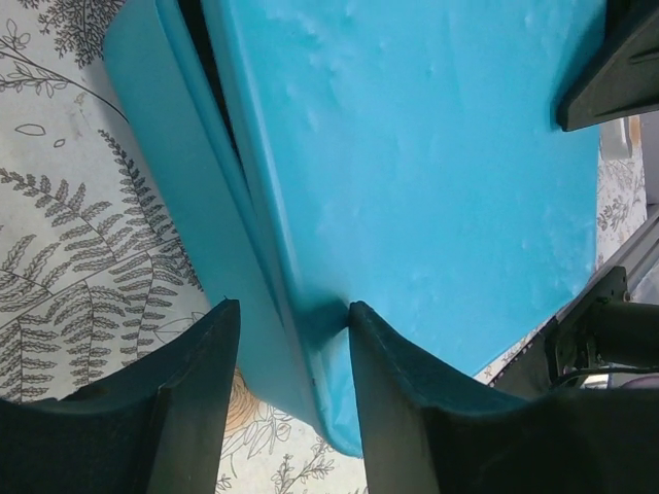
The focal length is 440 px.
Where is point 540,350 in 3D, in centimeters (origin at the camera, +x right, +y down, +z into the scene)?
(18.7, 9.2, 40.5)

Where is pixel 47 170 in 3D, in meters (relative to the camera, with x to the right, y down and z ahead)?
(-0.097, -0.027, 0.146)

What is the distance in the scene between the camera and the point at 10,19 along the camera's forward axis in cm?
13.9

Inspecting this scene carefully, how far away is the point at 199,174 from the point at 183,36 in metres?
0.042

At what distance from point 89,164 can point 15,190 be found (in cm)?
2.6

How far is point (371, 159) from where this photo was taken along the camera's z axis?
146mm

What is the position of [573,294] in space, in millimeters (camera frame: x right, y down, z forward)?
(130, 26, 245)

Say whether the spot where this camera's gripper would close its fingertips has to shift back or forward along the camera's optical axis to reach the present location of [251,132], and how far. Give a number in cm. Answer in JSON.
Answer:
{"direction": "back", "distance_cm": 3.0}

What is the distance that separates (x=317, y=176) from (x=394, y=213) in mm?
37

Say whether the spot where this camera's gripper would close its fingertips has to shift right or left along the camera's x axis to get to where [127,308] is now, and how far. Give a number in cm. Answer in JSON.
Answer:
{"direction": "left", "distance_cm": 6.6}

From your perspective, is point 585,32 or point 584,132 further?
point 584,132

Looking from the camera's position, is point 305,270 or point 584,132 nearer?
point 305,270

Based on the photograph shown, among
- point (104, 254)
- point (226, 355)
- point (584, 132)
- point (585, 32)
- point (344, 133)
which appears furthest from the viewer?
point (584, 132)

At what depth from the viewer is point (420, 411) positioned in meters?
0.061

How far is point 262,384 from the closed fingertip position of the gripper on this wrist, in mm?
48

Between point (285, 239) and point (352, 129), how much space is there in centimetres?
4.1

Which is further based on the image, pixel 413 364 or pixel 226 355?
pixel 226 355

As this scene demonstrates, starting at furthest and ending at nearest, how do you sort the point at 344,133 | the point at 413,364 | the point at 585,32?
the point at 585,32
the point at 344,133
the point at 413,364

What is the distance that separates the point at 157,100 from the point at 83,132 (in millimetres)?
35

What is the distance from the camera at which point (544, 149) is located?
0.209m

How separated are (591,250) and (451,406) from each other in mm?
225

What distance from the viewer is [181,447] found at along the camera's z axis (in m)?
0.073

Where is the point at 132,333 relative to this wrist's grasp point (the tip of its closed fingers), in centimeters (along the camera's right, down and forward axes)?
(-6.5, 1.3, 1.8)

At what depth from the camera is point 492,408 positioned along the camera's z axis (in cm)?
6.7

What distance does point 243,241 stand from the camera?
5.44 inches

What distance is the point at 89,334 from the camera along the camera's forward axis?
0.511 ft

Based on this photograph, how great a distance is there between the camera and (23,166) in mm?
141
